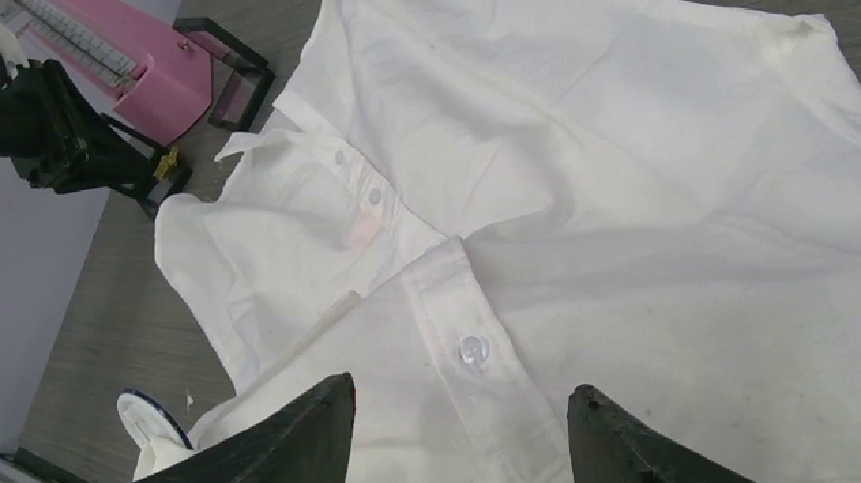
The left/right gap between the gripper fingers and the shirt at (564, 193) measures 5 cm right.
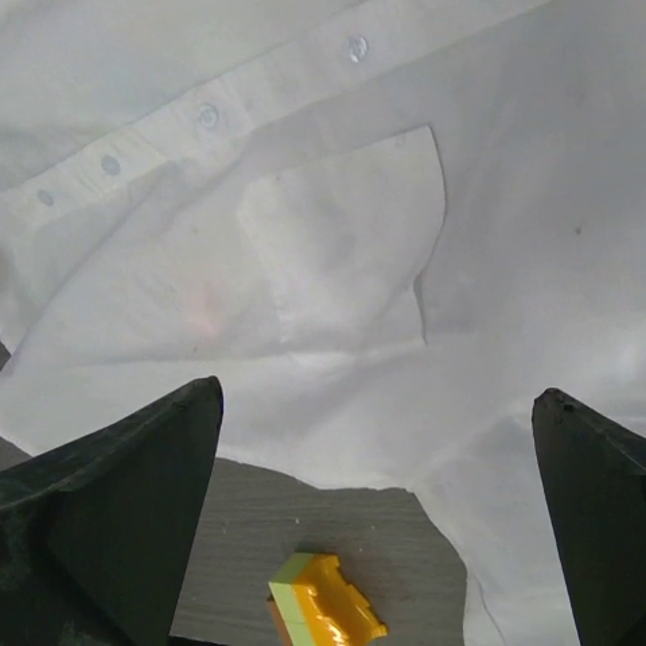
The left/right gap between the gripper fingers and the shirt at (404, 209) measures 1 cm right.
